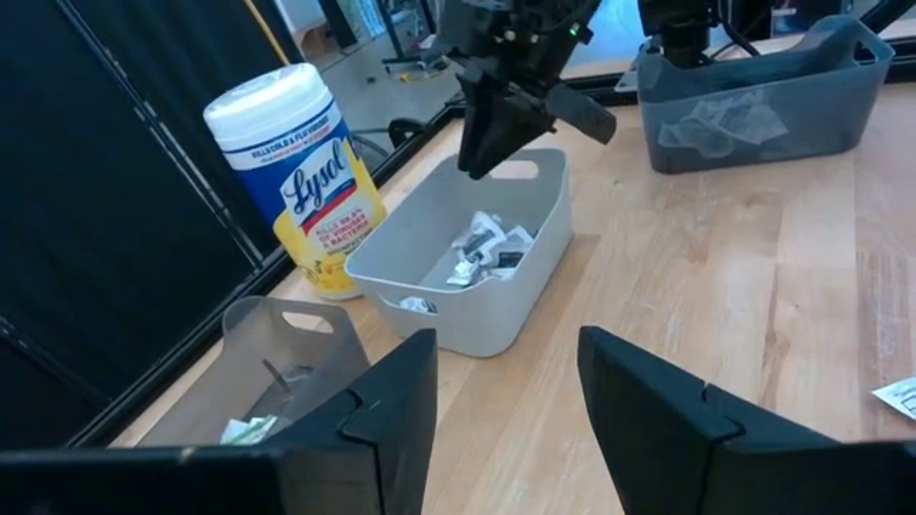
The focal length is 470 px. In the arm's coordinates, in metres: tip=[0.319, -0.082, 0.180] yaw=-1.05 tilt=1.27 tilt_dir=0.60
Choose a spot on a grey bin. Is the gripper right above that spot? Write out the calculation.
Grey bin: at (402, 262)
Spot straight below the gripper: below the image
Offset right in the image ≈ -0.112 m
Offset up in the image ≈ 0.272 m
Image right, in the arm's axes = (cos(yaw), sin(yaw)) = (cos(-1.05), sin(-1.05)) = (0.498, -0.867)
Image up, in the arm's axes = (-sin(yaw), cos(yaw)) = (0.867, 0.498)
Move = offset right × image right + offset up × image up = -0.112 × (0.498, -0.867) + 0.272 × (0.867, 0.498) = (0.180, 0.233) m
Target = tip + move = (0.319, -0.082) + (0.180, 0.233) = (0.499, 0.151) m
Length of the move = √(0.180² + 0.233²) = 0.294 m
Lined up (within 0.02 m)? 0.294 ≥ 0.02, so no
